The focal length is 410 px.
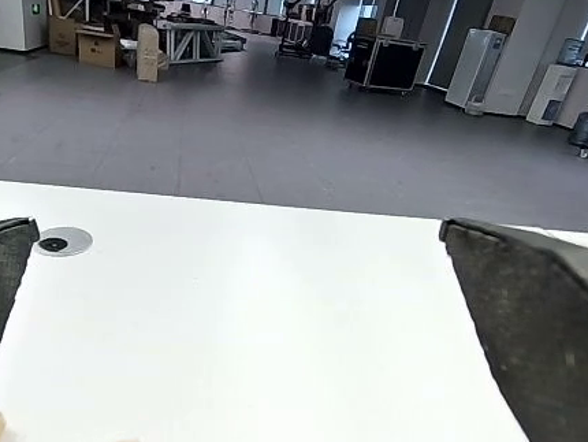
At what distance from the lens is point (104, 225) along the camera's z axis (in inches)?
17.67

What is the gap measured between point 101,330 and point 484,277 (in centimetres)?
31.2

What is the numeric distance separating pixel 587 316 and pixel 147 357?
30.0 cm

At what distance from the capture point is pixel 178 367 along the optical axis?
307 millimetres

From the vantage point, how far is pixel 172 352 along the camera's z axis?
31.8cm

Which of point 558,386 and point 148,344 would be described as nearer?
point 558,386

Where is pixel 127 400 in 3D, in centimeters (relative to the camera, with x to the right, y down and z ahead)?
(-11.3, 12.1, 27.4)

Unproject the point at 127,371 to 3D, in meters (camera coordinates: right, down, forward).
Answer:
(-0.121, 0.109, 0.293)

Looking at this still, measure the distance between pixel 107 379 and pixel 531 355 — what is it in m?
0.28

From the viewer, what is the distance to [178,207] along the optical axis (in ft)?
1.69

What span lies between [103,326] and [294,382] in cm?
15.9

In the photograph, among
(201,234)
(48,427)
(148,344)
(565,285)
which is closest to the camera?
(565,285)

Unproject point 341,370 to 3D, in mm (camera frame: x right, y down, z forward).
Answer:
(36, 118, 340)

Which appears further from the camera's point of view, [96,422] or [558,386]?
[96,422]

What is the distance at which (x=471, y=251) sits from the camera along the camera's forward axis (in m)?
0.09

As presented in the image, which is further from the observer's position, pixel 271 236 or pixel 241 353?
pixel 271 236

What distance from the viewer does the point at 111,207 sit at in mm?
483

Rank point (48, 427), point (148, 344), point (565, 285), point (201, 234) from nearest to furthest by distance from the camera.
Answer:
1. point (565, 285)
2. point (48, 427)
3. point (148, 344)
4. point (201, 234)

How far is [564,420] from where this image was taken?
2.84 inches

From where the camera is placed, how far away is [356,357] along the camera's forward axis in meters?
0.36

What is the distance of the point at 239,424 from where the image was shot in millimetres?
277

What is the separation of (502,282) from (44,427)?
277 mm

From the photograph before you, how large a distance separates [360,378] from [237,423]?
107mm
